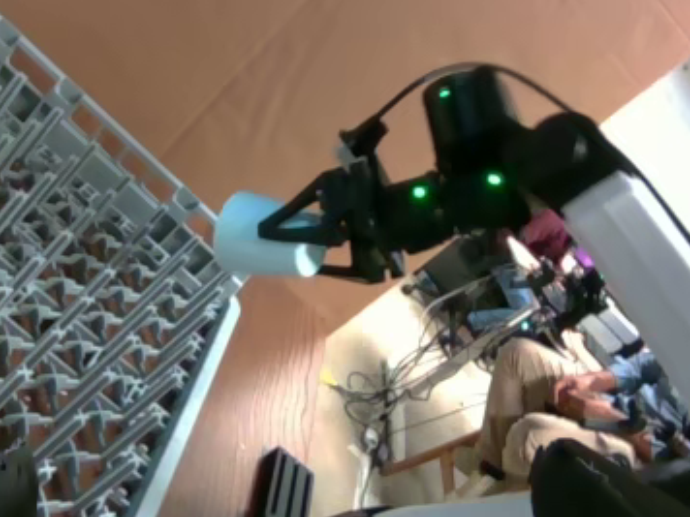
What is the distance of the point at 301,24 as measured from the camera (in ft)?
2.792

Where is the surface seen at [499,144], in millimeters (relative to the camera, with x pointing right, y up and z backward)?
(115, 87, -487)

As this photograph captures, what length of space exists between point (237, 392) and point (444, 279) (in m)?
2.528

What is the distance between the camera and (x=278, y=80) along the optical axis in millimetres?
888

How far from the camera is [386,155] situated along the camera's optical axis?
0.925 meters

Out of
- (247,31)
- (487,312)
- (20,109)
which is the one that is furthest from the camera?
(487,312)

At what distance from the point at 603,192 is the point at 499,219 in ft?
0.282

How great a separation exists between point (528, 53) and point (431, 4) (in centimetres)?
14.3

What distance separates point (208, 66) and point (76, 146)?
240 millimetres

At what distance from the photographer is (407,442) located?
2.620 m

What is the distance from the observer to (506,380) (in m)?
2.141

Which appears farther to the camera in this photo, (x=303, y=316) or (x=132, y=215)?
(x=303, y=316)

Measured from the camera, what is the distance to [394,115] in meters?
0.896

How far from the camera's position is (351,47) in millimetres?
861

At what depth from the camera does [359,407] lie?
8.730 ft

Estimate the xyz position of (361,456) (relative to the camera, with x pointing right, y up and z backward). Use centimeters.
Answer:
(5.8, -75.9, -244.5)

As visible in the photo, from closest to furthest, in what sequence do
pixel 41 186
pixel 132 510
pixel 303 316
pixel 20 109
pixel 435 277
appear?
pixel 132 510, pixel 41 186, pixel 20 109, pixel 303 316, pixel 435 277

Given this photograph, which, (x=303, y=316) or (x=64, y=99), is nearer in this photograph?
(x=64, y=99)

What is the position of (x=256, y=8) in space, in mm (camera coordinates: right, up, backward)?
(-121, 342, -846)

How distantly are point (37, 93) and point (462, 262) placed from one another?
260.7 cm

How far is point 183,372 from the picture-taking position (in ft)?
2.243

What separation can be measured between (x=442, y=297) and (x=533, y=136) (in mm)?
2817

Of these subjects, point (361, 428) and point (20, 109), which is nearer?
point (20, 109)
